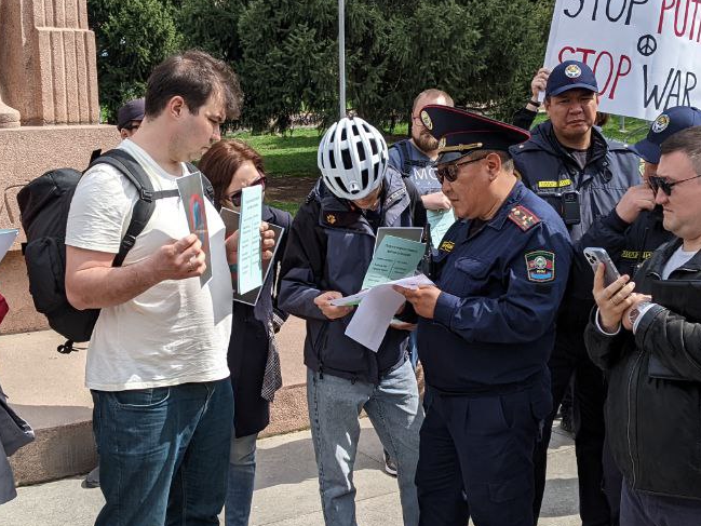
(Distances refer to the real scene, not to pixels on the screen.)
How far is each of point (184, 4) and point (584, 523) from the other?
14.1 m

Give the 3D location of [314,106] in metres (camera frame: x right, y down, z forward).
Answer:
(-0.60, -2.59, 16.83)

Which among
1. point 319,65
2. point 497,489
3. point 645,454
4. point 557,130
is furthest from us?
point 319,65

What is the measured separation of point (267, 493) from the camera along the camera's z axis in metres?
5.20

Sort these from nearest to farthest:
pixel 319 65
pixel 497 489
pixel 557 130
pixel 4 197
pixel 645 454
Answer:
pixel 645 454, pixel 497 489, pixel 557 130, pixel 4 197, pixel 319 65

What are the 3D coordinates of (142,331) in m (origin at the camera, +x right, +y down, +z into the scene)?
(-0.65, 0.21, 3.14)

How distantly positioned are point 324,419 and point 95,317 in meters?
1.18

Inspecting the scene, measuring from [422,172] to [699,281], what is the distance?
2423mm

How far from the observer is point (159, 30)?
16609 millimetres

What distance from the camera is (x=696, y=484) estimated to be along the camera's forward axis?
2.90 metres

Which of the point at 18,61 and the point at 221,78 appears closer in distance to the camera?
the point at 221,78

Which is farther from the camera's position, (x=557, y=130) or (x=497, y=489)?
(x=557, y=130)

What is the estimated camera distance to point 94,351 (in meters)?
3.17

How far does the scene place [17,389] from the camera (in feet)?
19.6

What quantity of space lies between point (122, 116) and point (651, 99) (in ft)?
9.11

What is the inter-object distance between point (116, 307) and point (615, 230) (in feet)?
6.78

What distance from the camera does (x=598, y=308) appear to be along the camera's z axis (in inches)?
120

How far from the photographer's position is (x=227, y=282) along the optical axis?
11.1 ft

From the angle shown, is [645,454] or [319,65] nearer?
[645,454]

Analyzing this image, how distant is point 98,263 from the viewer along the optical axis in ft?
9.97

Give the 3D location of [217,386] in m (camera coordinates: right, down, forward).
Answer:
(-0.45, 0.42, 3.42)

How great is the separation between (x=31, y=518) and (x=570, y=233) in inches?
114

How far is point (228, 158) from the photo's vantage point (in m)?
4.26
